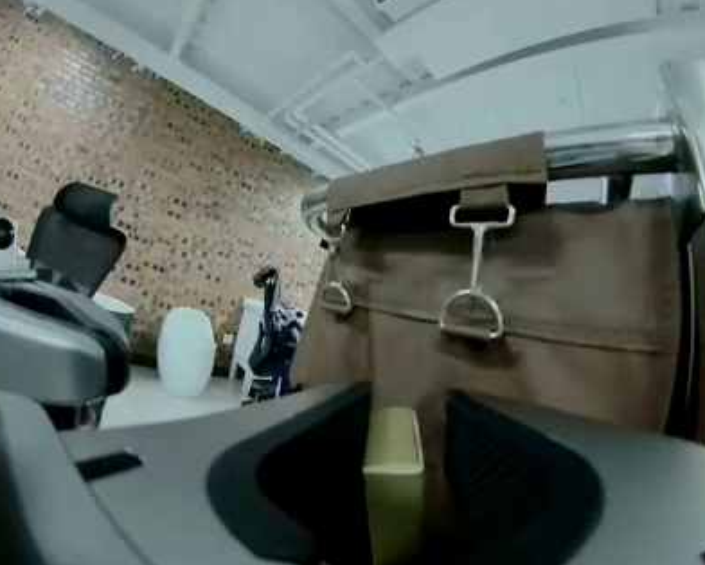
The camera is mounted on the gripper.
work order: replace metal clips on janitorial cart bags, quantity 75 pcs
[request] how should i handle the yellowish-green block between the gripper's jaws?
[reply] close the jaws gently on its sides and keep it steady so it doesn't slip or get crushed.
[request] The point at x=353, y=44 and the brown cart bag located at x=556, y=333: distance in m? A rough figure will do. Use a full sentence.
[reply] The 3D distance between the point at x=353, y=44 and the brown cart bag located at x=556, y=333 comes to 2.5 m.
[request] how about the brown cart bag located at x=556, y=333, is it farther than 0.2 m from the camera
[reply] no
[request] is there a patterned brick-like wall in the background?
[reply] yes, there's a tan wall with a brick-like pattern behind the chairs.
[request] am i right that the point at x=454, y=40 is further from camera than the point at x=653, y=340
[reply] yes
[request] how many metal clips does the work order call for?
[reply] it calls for 75 pcs.
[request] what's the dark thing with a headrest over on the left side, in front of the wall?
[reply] a black office chair
